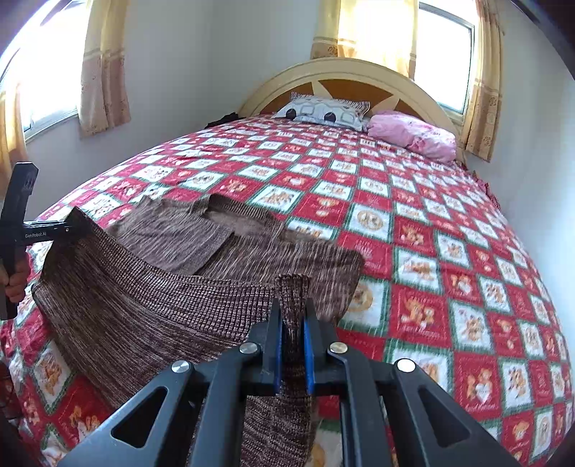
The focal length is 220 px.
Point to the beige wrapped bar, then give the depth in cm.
no beige wrapped bar in this image
Need the farther of the bed near x=431, y=215 and point x=175, y=287 from the camera.
the bed near x=431, y=215
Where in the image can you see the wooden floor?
no wooden floor visible
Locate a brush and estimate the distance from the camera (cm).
not in frame
Can you see whether point x=399, y=212 or point x=144, y=317 is farther from the camera?
point x=399, y=212
Camera distance of point x=175, y=77? Report lengths in cm.
128.3cm
